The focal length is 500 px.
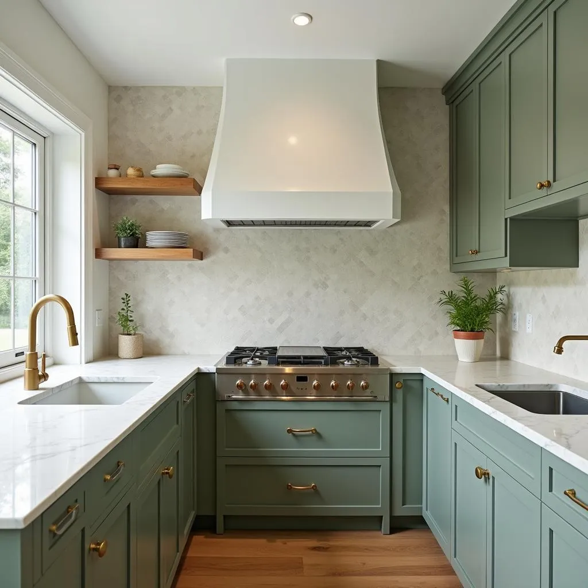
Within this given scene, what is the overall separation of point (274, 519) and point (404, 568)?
2.41 ft

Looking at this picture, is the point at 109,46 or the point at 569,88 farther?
the point at 109,46

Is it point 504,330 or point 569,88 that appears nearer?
point 569,88

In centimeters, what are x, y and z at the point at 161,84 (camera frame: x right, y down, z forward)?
(-84, -133, 318)

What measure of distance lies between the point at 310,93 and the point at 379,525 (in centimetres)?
245

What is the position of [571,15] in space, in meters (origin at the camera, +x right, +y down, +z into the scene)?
(1.01, -1.01, 1.84)

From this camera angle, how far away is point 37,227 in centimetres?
268

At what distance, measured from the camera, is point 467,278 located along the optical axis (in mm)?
3246

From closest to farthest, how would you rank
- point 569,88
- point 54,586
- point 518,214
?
point 54,586, point 569,88, point 518,214

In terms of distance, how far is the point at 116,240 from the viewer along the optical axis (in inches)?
126

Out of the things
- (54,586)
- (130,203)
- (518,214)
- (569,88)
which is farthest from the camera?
(130,203)

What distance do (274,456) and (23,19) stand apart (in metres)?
2.34

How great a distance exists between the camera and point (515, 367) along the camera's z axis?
2732 millimetres

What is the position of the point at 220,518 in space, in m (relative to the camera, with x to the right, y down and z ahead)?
(-0.40, 1.22, 2.73)

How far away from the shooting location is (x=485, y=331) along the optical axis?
3238mm

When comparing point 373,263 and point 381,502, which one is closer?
point 381,502

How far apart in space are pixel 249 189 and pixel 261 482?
1572 millimetres

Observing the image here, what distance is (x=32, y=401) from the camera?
6.33 feet

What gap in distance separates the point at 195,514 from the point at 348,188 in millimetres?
1940

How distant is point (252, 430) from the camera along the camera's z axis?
2.70 meters

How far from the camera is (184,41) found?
8.66ft

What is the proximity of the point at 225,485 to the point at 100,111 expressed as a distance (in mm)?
2311

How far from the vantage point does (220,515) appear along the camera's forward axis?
8.95 feet
